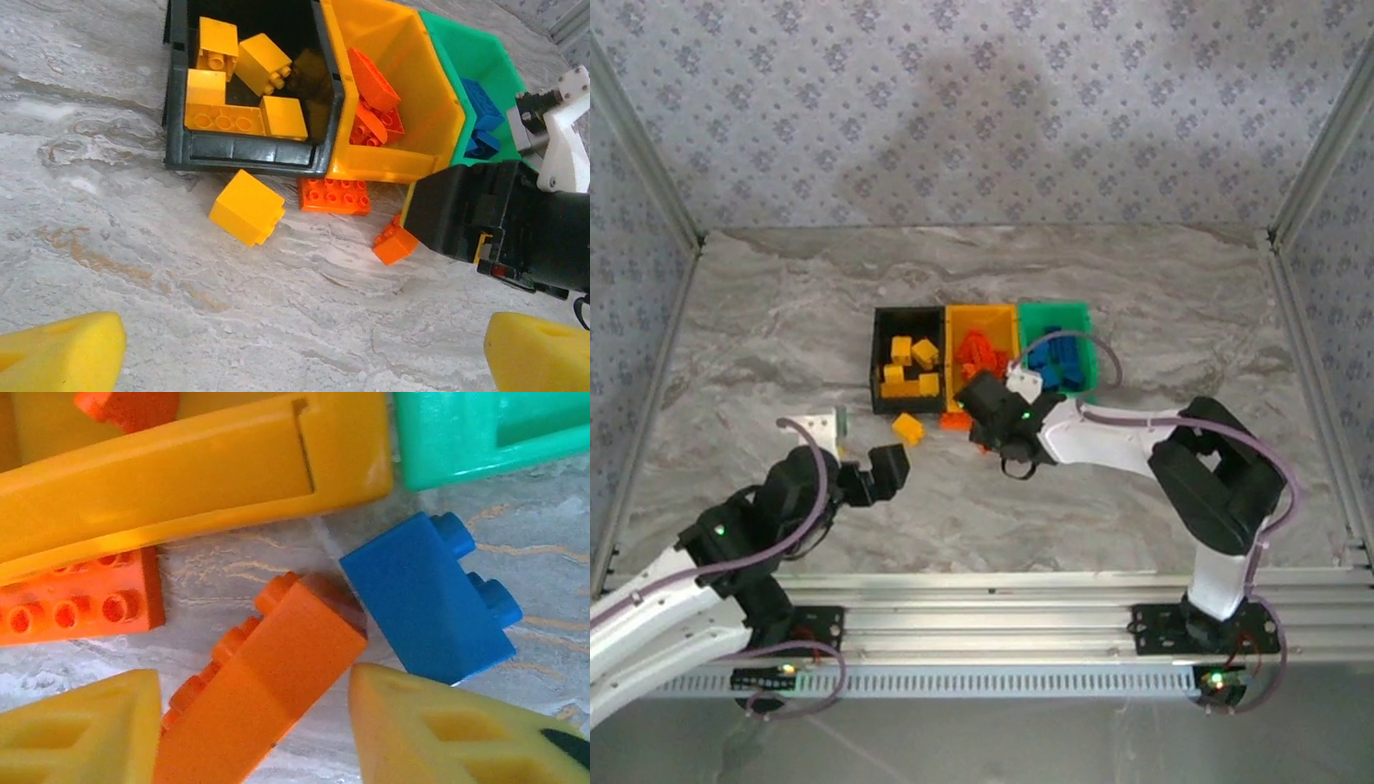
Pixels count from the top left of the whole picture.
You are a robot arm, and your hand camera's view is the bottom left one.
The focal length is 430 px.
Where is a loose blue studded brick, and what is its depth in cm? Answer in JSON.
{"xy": [431, 597], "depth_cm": 8.5}
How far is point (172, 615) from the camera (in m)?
0.13
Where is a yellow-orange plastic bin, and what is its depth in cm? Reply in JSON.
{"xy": [118, 497], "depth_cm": 9.1}
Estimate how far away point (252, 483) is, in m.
0.09
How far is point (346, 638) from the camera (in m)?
0.09
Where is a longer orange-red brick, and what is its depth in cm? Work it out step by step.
Pixel: (261, 683)
Endpoints: (213, 658), (294, 726)
Size in pixels = sqrt((294 - 213)**2 + (726 - 658)**2) = 106 px
Actual size ~ 2.2 cm
Depth = focal length * actual size / size in pixels = 430 * 2.2 / 106 = 8.9 cm
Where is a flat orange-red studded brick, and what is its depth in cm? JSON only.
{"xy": [64, 604], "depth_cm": 12.4}
